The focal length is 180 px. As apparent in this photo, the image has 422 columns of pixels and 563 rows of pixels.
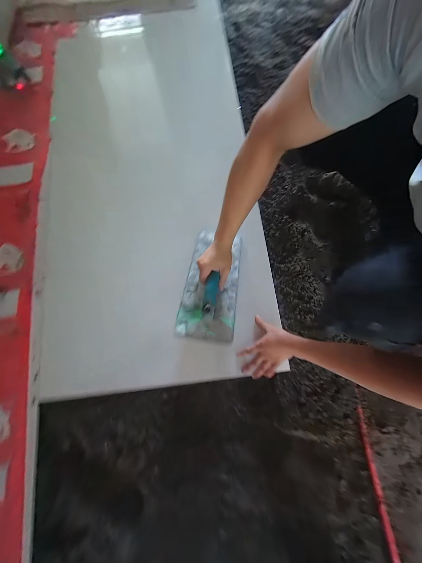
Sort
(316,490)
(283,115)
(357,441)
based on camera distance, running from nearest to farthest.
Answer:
(283,115), (316,490), (357,441)

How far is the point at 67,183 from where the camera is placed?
2.454 ft

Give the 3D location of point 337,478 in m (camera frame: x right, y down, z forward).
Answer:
(0.339, 0.529, 0.480)

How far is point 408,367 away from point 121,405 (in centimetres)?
66.4

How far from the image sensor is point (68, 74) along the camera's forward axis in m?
0.94

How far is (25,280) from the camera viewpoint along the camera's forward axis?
59.2cm

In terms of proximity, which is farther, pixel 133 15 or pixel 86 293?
pixel 133 15

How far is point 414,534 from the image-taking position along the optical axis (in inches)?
19.29

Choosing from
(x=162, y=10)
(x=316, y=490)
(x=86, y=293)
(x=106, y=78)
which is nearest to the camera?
(x=316, y=490)

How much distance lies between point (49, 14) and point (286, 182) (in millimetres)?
1408

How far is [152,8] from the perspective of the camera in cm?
87.0

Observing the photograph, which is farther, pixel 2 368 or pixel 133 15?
pixel 133 15

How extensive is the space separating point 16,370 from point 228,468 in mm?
674

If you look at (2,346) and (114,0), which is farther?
(114,0)

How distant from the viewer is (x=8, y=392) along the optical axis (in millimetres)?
515

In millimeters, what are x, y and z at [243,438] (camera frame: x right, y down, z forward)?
(90, 431, 490)

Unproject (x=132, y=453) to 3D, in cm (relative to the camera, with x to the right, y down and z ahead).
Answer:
(-21.4, 47.1, 48.8)

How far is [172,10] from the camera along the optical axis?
2.836ft

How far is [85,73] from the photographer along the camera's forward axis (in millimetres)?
981

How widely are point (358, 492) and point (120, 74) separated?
6.875 feet

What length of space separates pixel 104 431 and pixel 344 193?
105.7 cm

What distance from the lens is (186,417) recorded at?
0.49m

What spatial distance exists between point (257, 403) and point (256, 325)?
0.22 m
